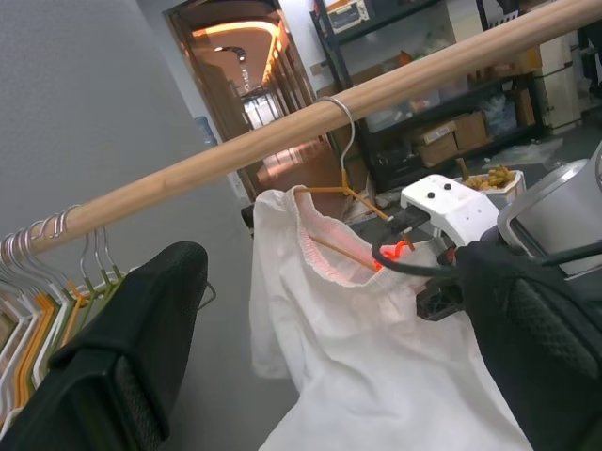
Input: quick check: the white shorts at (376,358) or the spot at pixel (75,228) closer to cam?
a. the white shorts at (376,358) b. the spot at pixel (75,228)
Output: b
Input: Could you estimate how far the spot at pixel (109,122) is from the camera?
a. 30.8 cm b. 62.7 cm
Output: b
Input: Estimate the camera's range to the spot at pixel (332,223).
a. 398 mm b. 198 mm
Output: a
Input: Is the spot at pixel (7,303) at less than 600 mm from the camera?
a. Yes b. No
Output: a
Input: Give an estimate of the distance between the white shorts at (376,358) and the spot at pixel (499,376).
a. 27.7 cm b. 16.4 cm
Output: a
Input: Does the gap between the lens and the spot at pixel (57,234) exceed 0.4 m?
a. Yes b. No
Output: b
